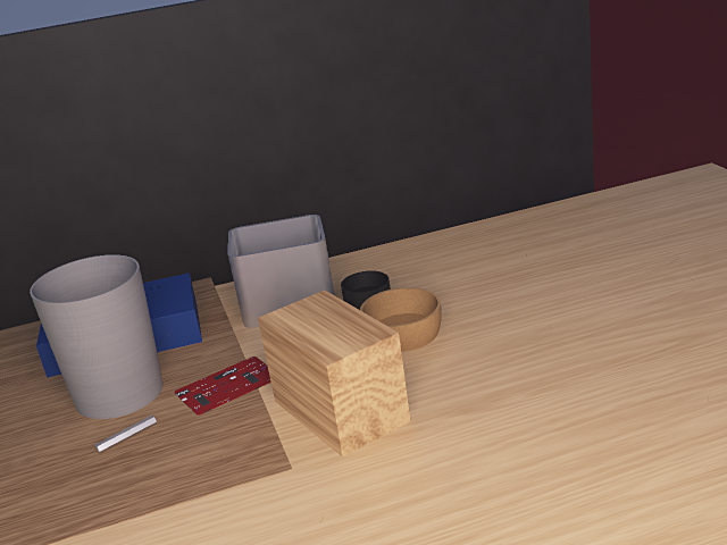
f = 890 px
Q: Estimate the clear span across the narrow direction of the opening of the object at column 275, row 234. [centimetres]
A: 7.4 centimetres
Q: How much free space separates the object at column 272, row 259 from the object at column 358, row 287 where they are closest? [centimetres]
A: 0.8 centimetres
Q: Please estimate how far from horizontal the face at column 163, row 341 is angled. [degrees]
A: 90 degrees
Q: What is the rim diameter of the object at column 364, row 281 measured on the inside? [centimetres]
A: 4.8 centimetres
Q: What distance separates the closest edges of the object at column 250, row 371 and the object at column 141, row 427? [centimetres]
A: 3.2 centimetres
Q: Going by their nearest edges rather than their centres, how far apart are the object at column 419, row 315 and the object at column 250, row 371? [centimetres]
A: 9.2 centimetres
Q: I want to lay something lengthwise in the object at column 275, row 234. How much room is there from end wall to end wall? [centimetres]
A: 9.2 centimetres
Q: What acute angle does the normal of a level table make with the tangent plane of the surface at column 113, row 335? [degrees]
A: 3 degrees
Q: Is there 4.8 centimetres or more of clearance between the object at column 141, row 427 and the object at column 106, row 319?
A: no
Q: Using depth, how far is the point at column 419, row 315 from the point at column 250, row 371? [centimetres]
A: 17.7 centimetres
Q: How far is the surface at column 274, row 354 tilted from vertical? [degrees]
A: 0 degrees
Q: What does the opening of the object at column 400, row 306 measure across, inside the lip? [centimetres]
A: 7.2 centimetres
